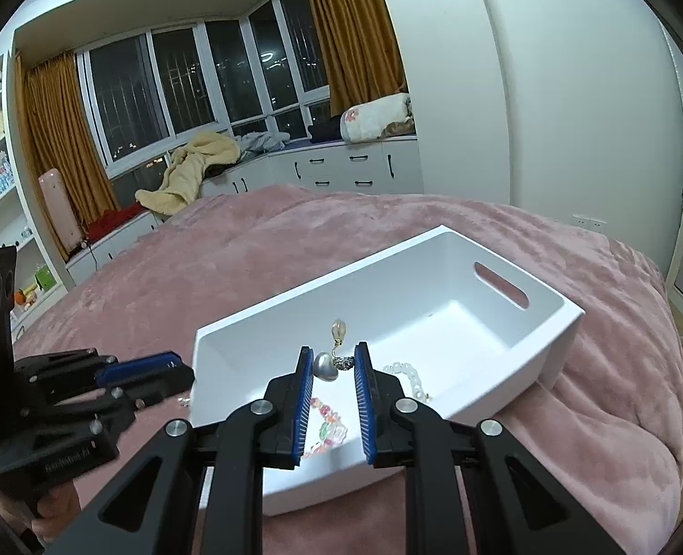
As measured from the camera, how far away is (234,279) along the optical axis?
0.49 meters

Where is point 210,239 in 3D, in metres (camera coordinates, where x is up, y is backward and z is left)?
(0.096, -0.647, 0.331)

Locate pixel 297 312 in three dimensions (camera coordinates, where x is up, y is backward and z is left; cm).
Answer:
(-3.4, -26.5, 4.3)

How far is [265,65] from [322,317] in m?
3.08

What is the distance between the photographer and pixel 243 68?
2.21 metres

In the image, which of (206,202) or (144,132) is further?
(144,132)

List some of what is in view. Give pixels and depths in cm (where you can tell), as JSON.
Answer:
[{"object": "white bin", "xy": [557, 344]}, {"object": "pearl heart earring", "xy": [326, 366], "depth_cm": 12.0}, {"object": "colourful bead bracelet", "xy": [328, 416]}, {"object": "white pearl bracelet", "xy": [410, 374]}, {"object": "dangling drop", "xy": [338, 331], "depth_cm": 14.5}]

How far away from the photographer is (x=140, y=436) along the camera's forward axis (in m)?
0.24

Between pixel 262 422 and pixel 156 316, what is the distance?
48.7 cm

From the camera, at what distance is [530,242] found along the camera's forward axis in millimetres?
363

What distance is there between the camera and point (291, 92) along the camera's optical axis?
228.4cm

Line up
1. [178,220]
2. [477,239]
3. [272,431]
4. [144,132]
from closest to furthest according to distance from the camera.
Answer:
1. [272,431]
2. [477,239]
3. [178,220]
4. [144,132]

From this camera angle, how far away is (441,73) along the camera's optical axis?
771 millimetres

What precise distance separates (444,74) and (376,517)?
1162 mm

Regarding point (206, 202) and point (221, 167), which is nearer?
point (206, 202)

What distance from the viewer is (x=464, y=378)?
0.24m

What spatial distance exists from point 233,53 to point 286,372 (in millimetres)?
3198

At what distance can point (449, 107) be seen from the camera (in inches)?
33.11
